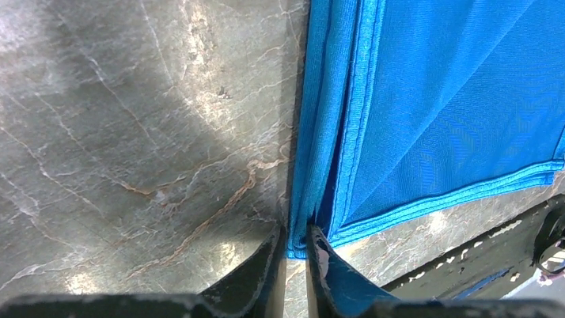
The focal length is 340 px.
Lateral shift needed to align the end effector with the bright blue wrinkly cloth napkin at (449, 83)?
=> 7.4 centimetres right.
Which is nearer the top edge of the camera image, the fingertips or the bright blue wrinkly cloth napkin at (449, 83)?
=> The bright blue wrinkly cloth napkin at (449, 83).
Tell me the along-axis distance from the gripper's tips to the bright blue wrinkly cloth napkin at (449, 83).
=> 6.0 centimetres.
